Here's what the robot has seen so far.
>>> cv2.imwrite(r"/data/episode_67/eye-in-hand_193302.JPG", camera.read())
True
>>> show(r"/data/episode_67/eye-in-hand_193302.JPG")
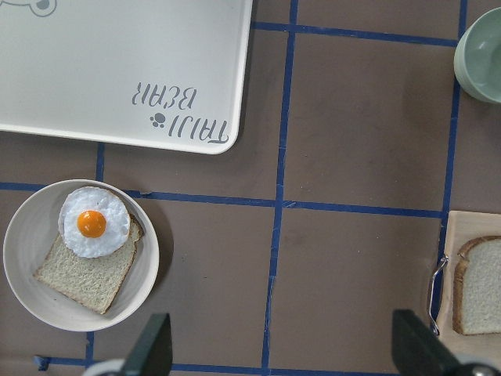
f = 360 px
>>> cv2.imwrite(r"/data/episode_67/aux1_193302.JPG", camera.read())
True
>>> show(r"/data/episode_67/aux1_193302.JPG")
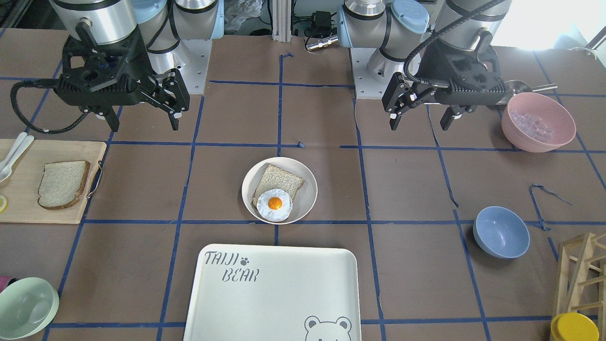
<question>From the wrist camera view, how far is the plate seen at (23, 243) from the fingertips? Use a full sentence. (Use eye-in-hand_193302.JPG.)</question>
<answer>The gap between the jaw tips and the plate seen at (23, 243) is about 443 mm.</answer>
